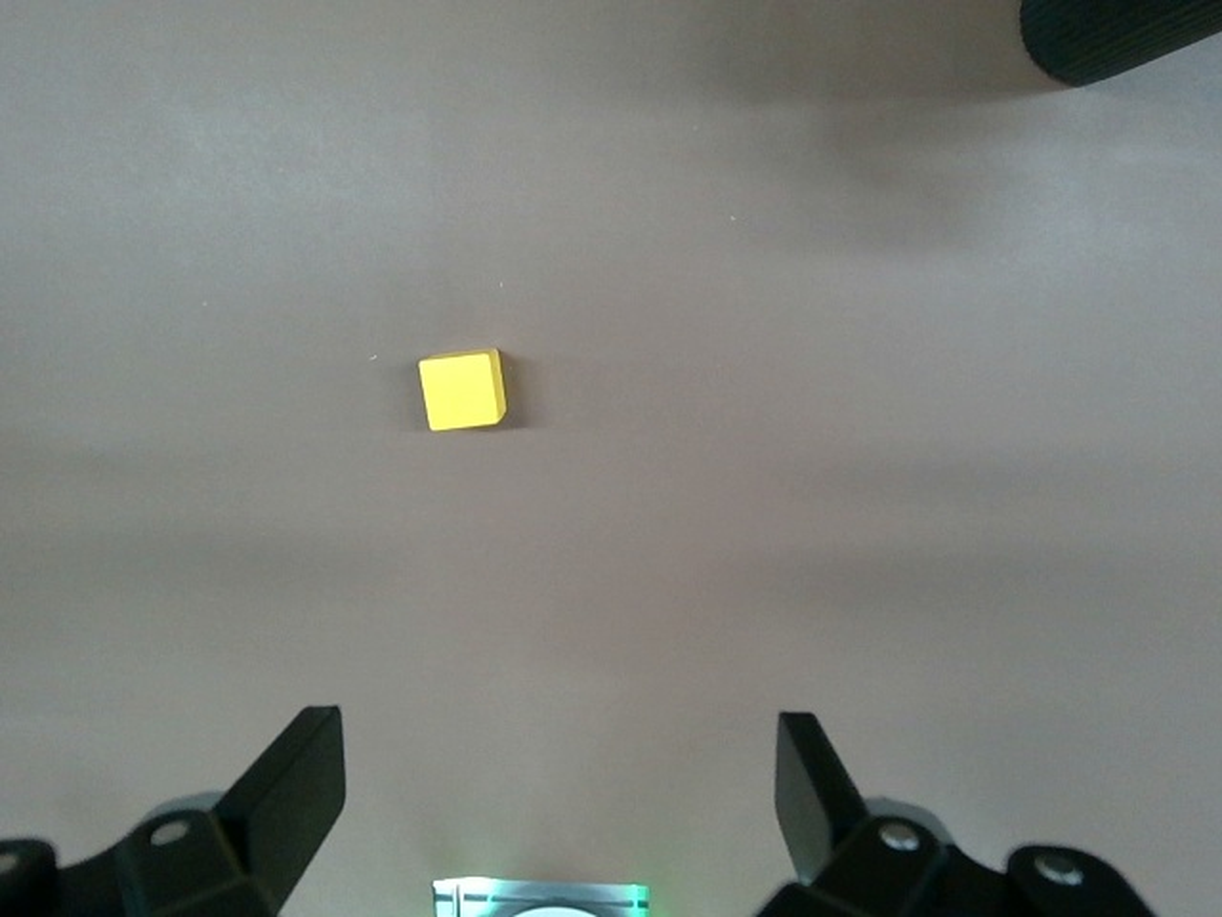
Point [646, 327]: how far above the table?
It's 0.000 metres up.
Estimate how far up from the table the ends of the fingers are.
I'd estimate 0.412 metres.
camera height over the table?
It's 0.557 metres up.
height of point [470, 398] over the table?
Its height is 0.043 metres.
